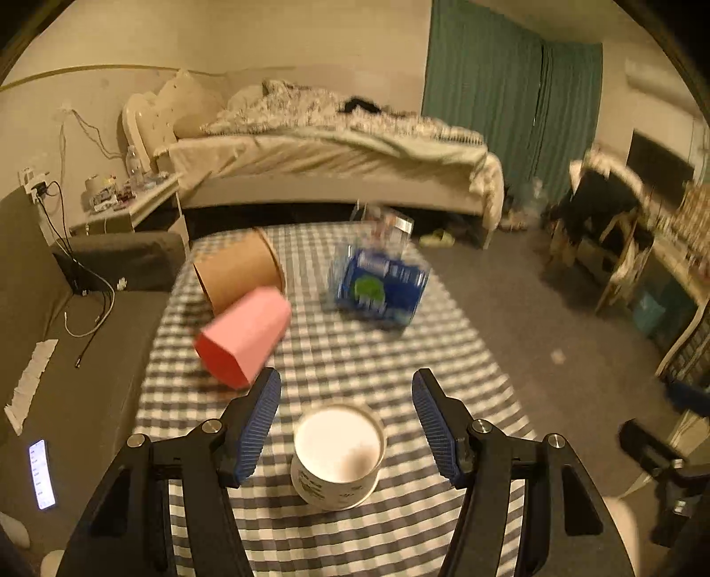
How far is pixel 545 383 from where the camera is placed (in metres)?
0.84

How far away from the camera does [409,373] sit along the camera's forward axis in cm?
27.4

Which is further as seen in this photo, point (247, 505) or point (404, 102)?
point (404, 102)

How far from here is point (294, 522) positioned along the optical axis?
0.16 m

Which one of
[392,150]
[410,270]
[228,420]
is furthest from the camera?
[392,150]

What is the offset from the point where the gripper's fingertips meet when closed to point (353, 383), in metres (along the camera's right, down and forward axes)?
(0.009, 0.043, 0.132)

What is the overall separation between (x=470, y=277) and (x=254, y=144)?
130.3cm

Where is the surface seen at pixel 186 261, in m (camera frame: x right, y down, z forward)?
(-0.261, -0.070, 0.395)

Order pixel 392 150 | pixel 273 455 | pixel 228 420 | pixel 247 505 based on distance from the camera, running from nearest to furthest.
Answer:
1. pixel 228 420
2. pixel 247 505
3. pixel 273 455
4. pixel 392 150

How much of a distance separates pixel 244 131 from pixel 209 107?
1077mm

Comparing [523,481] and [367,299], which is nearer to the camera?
[523,481]

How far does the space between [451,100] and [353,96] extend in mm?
1379

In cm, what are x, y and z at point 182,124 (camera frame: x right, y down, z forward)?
(-99.4, -109.9, 118.1)

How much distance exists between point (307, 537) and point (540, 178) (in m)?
3.88

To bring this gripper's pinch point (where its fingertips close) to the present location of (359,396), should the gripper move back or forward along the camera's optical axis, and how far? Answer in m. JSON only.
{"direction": "forward", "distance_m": 0.121}

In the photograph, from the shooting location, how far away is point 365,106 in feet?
5.17

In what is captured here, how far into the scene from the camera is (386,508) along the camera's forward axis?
171 mm

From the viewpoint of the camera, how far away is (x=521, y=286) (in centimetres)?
133.2

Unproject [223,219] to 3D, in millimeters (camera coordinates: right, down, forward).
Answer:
(-734, -512, 1494)

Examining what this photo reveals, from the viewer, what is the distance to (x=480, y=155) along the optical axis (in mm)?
1186

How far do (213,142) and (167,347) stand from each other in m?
1.28

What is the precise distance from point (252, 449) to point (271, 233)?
1.468 feet

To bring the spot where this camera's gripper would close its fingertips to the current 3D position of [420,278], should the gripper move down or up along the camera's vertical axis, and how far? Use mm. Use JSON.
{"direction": "up", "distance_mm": 63}

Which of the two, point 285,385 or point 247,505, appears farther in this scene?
point 285,385

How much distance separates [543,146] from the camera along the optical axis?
2.32 m

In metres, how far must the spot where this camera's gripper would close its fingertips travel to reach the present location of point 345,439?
0.05

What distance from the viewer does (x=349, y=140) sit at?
115.2cm
